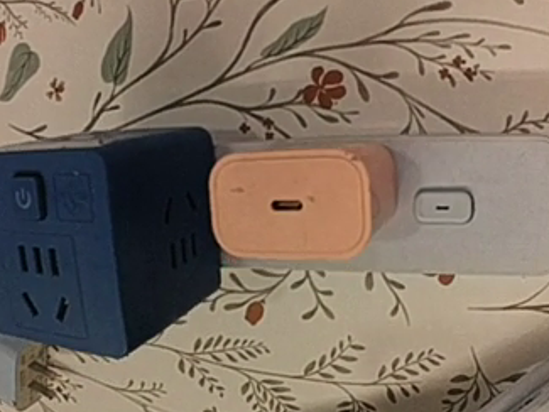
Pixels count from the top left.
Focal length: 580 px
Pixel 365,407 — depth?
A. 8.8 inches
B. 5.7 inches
A
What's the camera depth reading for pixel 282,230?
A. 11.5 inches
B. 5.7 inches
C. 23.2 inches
B
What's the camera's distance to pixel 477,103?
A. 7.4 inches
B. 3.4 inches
A
